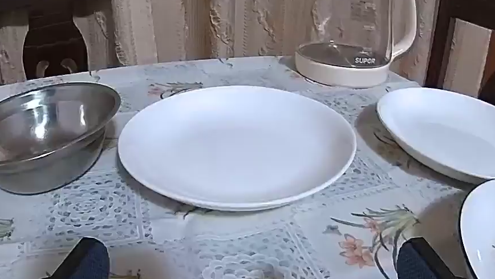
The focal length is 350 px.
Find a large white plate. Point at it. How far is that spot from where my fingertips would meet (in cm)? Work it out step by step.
Where the fingertips would meet: at (259, 235), depth: about 12.9 cm
Large white plate: at (216, 147), depth: about 33.0 cm
Forward = object depth - fingertip depth = 33.0 - 12.9 = 20.1 cm
Right of the fingertips: about -3.8 cm
Down from the fingertips: about -2.8 cm
Distance = sqrt(forward^2 + right^2 + down^2) = sqrt(20.1^2 + (-3.8)^2 + (-2.8)^2) = 20.6 cm
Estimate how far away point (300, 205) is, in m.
0.259
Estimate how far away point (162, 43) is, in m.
0.662
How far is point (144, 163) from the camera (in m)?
0.282
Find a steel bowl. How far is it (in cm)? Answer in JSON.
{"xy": [32, 142], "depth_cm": 30.1}
